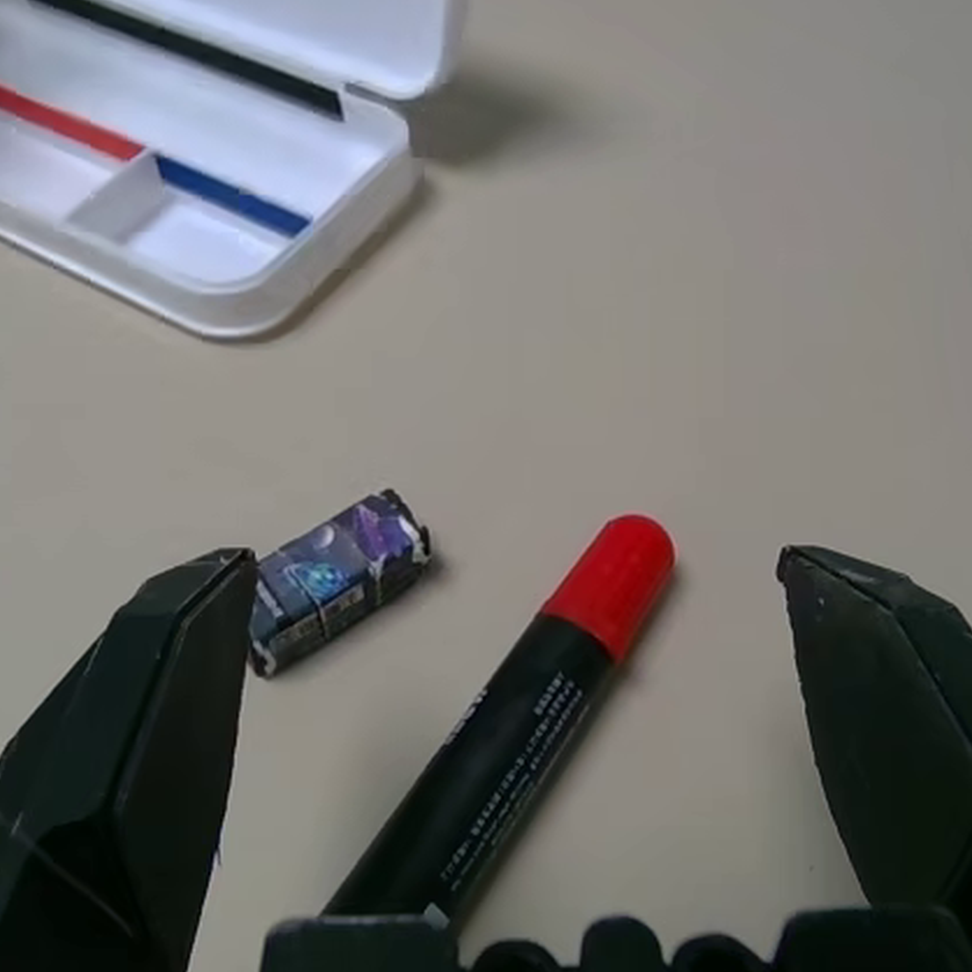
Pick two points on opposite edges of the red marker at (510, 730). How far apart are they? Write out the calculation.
True size ≈ 1.7 cm
Opposite edges: (474, 704), (554, 762)
Size in pixels = √((554 - 474)² + (762 - 704)²) = 99 px
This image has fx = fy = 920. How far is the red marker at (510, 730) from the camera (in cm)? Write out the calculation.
Depth = focal length · true size / size in pixels = 920 · 1.7 / 99 = 15.8 cm
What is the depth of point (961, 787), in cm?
7.8
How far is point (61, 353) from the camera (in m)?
0.215
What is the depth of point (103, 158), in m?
0.261
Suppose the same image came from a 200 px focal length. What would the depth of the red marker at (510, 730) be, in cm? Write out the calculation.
Depth = focal length · true size / size in pixels = 200 · 1.7 / 99 = 3.4 cm
